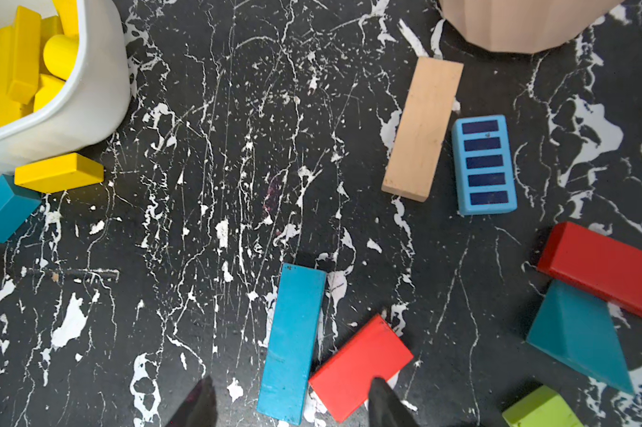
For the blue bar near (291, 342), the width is one inch.
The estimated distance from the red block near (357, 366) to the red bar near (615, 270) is six inches.
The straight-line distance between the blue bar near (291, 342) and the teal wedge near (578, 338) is six inches.
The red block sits eight inches from the camera.
